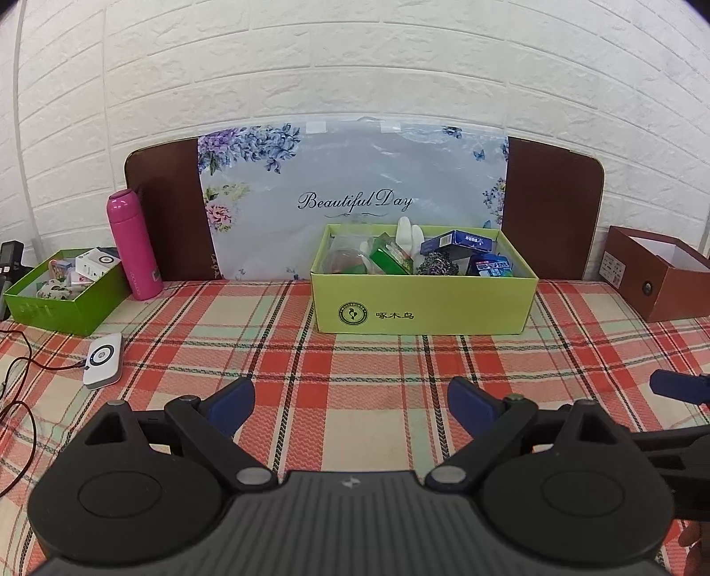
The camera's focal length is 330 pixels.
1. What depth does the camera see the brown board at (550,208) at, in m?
0.472
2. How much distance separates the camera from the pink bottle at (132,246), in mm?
462
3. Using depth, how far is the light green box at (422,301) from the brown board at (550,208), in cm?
31.4
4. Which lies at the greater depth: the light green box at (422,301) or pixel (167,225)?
pixel (167,225)
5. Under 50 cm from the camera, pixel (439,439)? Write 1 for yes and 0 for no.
1
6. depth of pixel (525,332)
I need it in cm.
41.0
